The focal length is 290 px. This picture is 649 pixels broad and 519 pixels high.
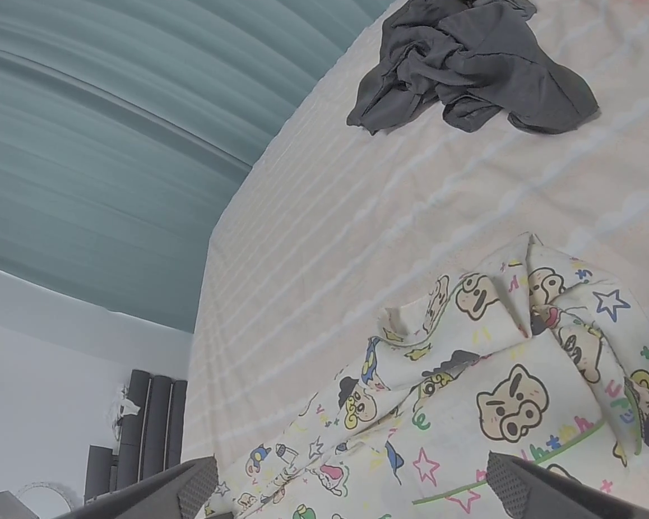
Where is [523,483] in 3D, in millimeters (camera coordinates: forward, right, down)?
(53, 54, 58)

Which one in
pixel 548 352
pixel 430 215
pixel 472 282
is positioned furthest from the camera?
pixel 430 215

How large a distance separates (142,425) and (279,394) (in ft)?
6.705

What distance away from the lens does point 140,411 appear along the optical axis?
5.783 ft

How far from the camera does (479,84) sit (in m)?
0.307

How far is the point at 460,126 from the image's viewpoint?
351 millimetres

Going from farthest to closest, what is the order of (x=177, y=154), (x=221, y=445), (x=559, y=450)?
1. (x=177, y=154)
2. (x=221, y=445)
3. (x=559, y=450)

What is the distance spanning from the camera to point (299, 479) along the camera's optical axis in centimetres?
28.7

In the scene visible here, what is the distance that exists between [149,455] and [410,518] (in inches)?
87.77

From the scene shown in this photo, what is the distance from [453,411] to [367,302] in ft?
0.631

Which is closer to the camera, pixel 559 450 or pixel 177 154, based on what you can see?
pixel 559 450

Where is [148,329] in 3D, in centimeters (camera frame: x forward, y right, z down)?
(227.2, -154.6, 55.6)

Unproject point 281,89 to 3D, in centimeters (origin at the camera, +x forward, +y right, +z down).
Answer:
(138.4, -22.1, -85.0)

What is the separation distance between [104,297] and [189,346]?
842 millimetres

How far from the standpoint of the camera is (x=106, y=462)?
1.387 meters

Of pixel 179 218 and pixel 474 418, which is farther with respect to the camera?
pixel 179 218

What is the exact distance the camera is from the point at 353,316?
14.20 inches

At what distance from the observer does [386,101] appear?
0.445 m

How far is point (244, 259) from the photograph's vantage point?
85.2 centimetres

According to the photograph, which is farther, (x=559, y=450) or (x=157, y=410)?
(x=157, y=410)

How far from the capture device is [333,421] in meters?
0.275

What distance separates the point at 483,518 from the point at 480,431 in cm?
5.9

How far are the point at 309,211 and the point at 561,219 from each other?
0.473m
